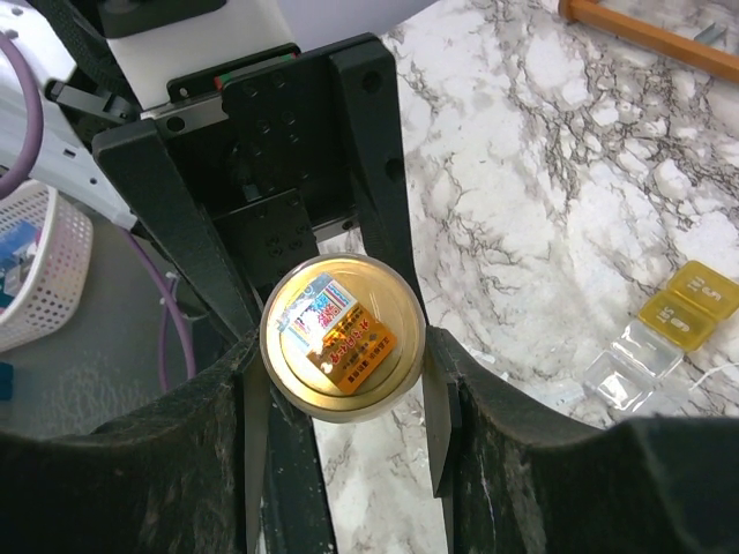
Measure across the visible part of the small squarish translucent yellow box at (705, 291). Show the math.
True size ≈ 2.8 cm
Endpoints: (696, 306), (717, 273)
Size in pixels = √((717 - 696)² + (306 - 273)²) = 39 px
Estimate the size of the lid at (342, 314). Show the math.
True size ≈ 4.0 cm
Endpoints: (342, 254), (342, 421)
Size in pixels = 421 - 254 = 167 px
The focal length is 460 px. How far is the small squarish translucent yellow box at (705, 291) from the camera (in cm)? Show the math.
Depth = focal length · true size / size in pixels = 460 · 2.8 / 39 = 33.0 cm
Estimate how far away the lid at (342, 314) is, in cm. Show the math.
Depth = focal length · true size / size in pixels = 460 · 4.0 / 167 = 11.0 cm
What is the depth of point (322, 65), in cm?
15.7
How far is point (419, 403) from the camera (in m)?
0.38
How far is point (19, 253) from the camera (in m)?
0.71
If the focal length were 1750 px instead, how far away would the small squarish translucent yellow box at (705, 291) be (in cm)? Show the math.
Depth = focal length · true size / size in pixels = 1750 · 2.8 / 39 = 125.6 cm
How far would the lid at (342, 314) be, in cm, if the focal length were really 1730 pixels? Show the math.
Depth = focal length · true size / size in pixels = 1730 · 4.0 / 167 = 41.4 cm
